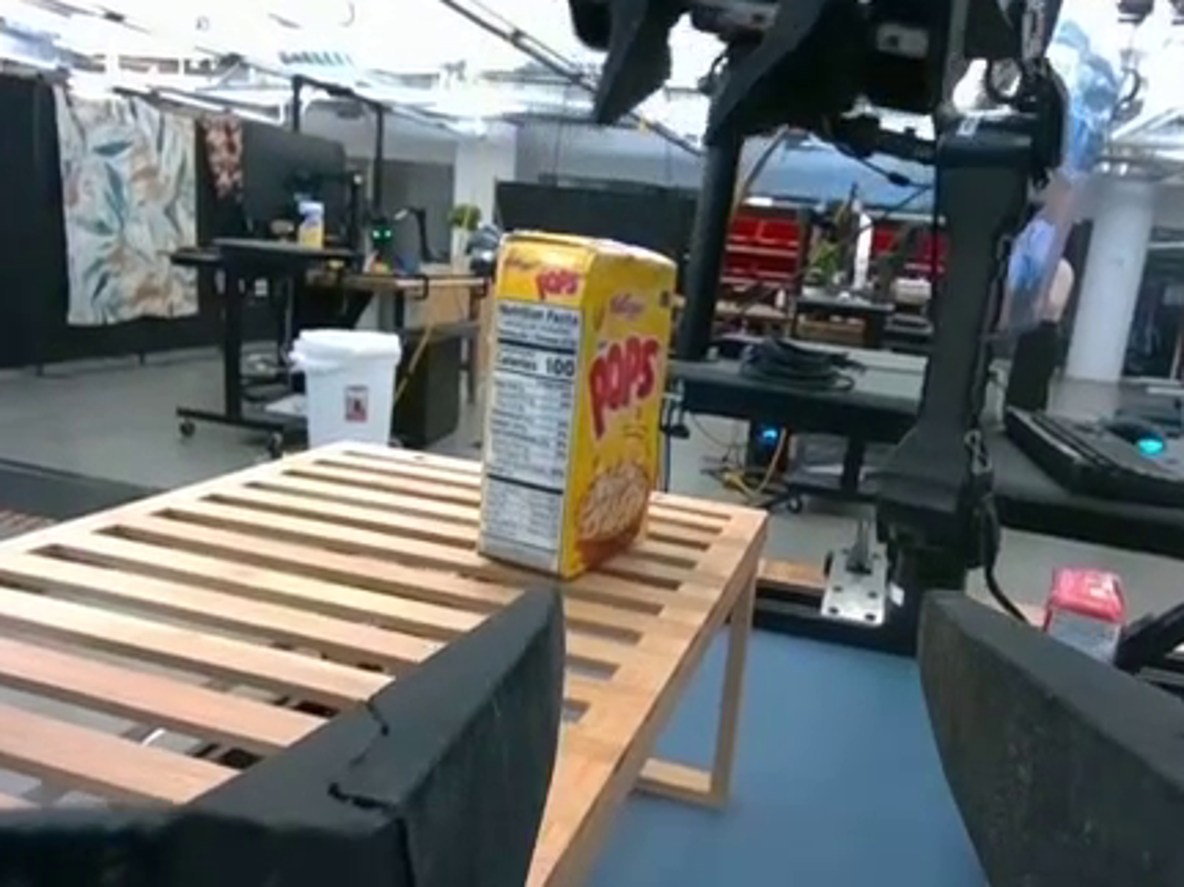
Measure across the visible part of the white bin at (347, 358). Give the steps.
True size ≈ 36.5 cm
Edges: (306, 388), (394, 388)
Size in the image = 394 − 306 = 88 px
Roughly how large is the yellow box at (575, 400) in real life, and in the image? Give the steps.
True size ≈ 12.5 cm
Edges: (563, 575), (587, 241)
Size in the image = √((587 − 563)² + (575 − 241)²) = 335 px
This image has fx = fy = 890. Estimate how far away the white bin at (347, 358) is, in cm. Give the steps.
Distance = focal length × true size / size in the image = 890 × 36.5 / 88 = 369.1 cm
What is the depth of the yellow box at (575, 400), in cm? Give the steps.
Distance = focal length × true size / size in the image = 890 × 12.5 / 335 = 33.2 cm
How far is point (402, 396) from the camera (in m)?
4.536
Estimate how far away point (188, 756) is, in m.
0.207
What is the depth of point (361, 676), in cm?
25.0
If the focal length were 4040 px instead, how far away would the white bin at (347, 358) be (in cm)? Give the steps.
Distance = focal length × true size / size in the image = 4040 × 36.5 / 88 = 1675.7 cm
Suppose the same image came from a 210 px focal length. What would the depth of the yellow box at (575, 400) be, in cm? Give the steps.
Distance = focal length × true size / size in the image = 210 × 12.5 / 335 = 7.8 cm
